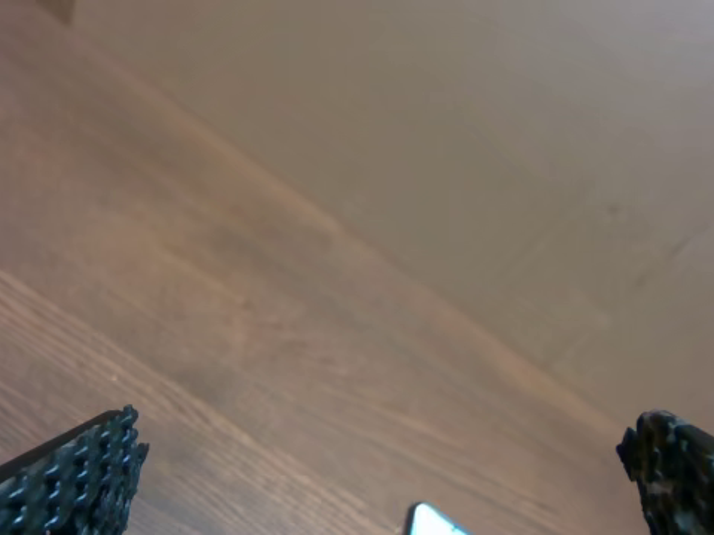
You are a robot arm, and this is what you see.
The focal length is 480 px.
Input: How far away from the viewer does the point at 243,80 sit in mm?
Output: About 628 millimeters from the camera.
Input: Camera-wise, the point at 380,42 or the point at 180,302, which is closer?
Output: The point at 180,302 is the nearer one.
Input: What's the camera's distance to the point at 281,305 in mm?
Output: I'd say 478 millimeters.
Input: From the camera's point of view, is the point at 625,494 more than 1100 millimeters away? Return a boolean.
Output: false
